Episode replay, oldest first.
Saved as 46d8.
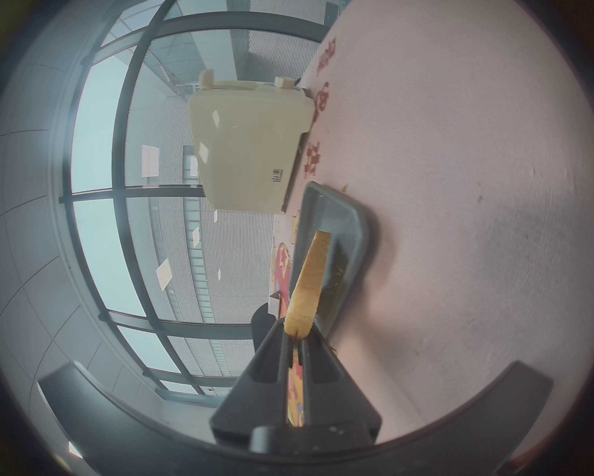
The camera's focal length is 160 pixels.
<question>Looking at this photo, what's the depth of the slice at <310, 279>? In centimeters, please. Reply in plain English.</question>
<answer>Approximately 8.3cm.</answer>
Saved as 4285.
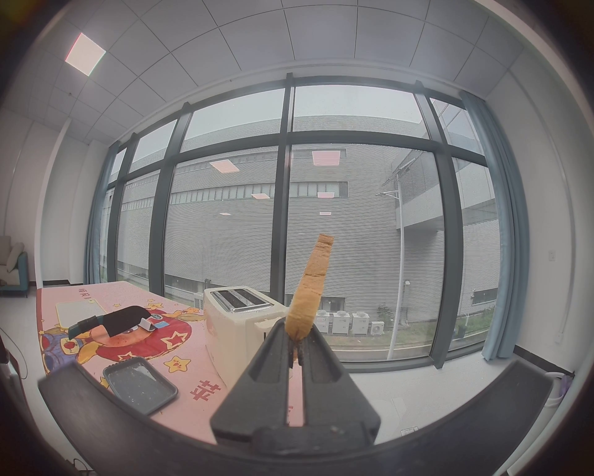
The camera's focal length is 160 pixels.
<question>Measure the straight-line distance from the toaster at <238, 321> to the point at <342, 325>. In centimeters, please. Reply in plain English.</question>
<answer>The distance is about 119.7cm.</answer>
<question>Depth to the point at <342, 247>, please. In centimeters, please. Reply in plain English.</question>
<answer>The depth is 120.4cm.</answer>
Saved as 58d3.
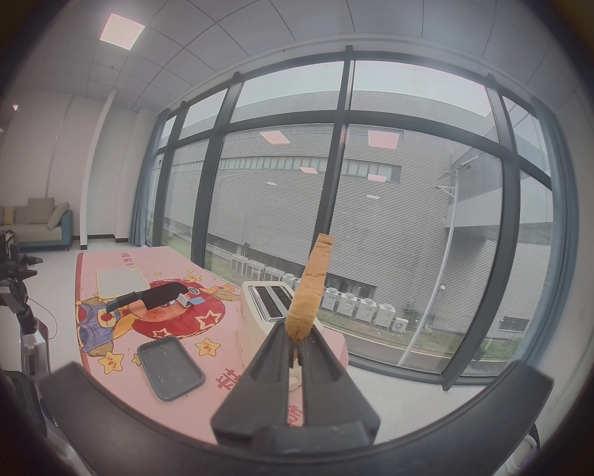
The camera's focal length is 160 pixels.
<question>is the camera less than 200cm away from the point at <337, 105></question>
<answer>Yes</answer>
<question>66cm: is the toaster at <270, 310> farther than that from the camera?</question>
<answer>No</answer>
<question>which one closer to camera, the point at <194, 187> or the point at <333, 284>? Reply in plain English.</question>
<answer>The point at <333, 284> sits closer.</answer>
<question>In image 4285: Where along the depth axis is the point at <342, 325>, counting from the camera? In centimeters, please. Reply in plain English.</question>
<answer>116.6cm, roughly.</answer>
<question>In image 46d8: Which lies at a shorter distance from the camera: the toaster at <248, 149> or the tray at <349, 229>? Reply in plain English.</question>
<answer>The tray is the nearer one.</answer>
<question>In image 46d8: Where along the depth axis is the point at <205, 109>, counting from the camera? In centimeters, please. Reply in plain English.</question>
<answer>The depth is 14.8cm.</answer>
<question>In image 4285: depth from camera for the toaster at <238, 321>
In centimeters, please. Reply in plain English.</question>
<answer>Roughly 22.0cm from the viewpoint.</answer>
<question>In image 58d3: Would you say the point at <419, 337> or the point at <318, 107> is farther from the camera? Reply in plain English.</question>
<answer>The farther one is the point at <318, 107>.</answer>
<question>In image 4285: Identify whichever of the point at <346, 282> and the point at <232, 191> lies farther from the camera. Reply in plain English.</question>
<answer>The point at <232, 191> is further away.</answer>
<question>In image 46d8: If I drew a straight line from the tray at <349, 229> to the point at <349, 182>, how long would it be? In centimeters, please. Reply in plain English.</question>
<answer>Best guess: 3.5cm.</answer>
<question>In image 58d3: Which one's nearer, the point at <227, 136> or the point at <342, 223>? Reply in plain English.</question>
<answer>The point at <342, 223> is closer to the camera.</answer>
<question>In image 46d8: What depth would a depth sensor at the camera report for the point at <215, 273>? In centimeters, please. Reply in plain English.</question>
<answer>The point at <215, 273> sits about 135.3cm away.</answer>
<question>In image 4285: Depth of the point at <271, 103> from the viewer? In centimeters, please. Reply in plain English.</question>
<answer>About 140.7cm.</answer>
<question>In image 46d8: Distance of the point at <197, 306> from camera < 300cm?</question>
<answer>Yes</answer>
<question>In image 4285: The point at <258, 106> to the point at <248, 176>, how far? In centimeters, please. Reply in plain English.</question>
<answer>roughly 87.3cm</answer>
